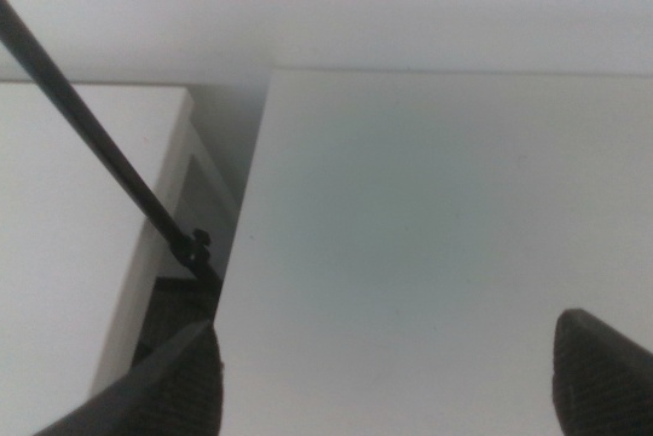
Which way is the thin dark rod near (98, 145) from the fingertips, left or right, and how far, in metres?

0.236 to the left

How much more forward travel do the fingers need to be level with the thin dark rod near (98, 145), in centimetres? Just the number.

35.6

